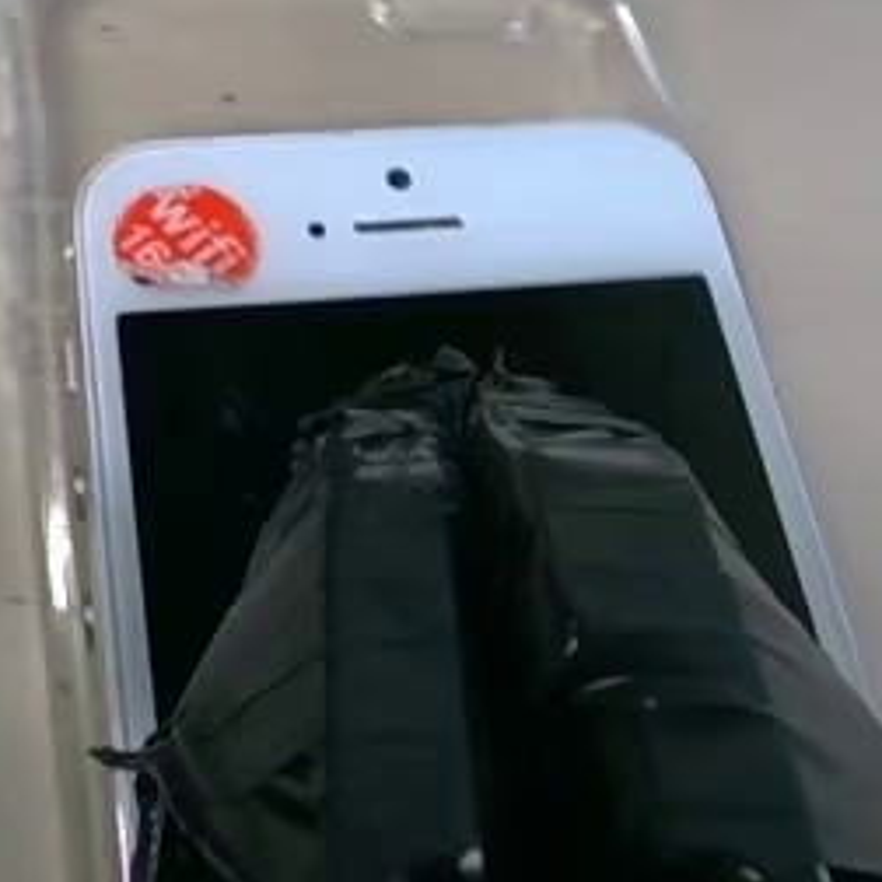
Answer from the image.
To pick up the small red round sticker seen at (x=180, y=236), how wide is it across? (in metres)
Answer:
Approximately 0.012 m.
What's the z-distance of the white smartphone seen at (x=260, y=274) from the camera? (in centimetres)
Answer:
11.4 cm from the camera.
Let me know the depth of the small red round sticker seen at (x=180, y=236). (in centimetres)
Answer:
About 11.4 cm.
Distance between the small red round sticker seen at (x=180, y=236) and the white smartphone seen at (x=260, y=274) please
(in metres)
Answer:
Around 0.007 m.
